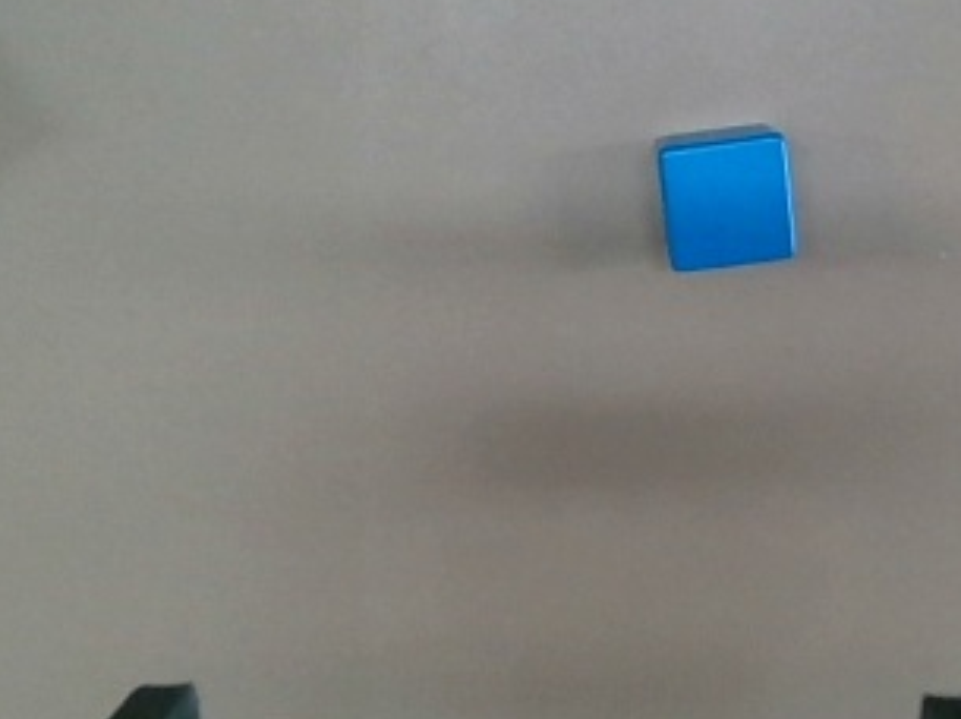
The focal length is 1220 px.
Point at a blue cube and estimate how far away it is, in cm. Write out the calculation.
Position in the image: (729, 216)
Endpoints: (719, 129), (734, 267)
Apparent size = sqrt((734 - 719)^2 + (267 - 129)^2) = 139 px
Physical size: about 5.5 cm
Distance = focal length * physical size / apparent size = 1220 * 5.5 / 139 = 48.3 cm
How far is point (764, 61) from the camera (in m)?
0.51
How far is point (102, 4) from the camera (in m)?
0.50
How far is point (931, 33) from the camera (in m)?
0.51
